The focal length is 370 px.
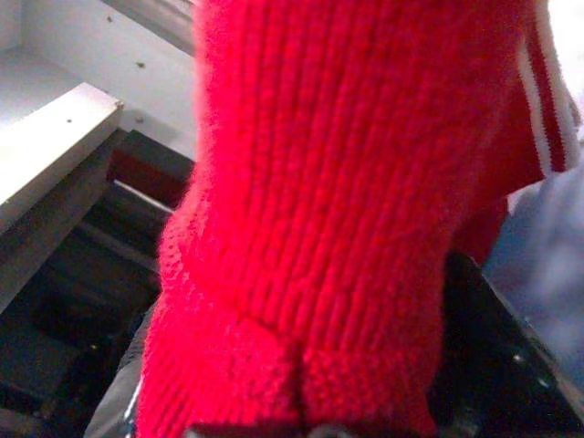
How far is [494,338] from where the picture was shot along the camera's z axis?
6.1 centimetres

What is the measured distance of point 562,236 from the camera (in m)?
0.19

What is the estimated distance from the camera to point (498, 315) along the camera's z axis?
63 mm

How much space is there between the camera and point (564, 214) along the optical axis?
192 mm

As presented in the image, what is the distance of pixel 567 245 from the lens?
0.18m

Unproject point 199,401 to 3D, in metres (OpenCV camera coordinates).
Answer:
(-0.015, 0.029, 0.059)

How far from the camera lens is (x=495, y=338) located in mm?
61

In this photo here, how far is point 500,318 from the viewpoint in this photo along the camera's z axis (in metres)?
0.06

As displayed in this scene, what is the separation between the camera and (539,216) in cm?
20.5

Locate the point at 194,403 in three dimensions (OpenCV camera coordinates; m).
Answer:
(-0.016, 0.030, 0.060)

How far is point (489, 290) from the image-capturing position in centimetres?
6.8
